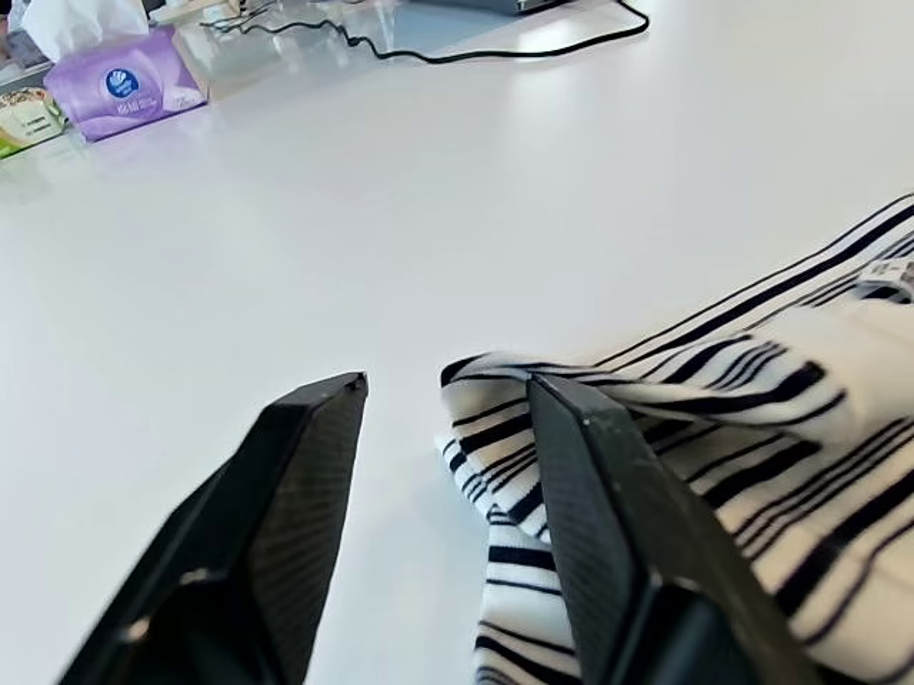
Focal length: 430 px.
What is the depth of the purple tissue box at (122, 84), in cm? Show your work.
Actual span ≈ 12.0 cm
Opposite edges: (60, 106), (183, 64)
Apparent span = sqrt((183 - 60)^2 + (106 - 64)^2) = 130 px
Depth = focal length * actual span / apparent span = 430 * 12.0 / 130 = 39.7 cm
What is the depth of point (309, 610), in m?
0.069
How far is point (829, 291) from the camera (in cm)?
14.3
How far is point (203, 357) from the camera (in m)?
0.187
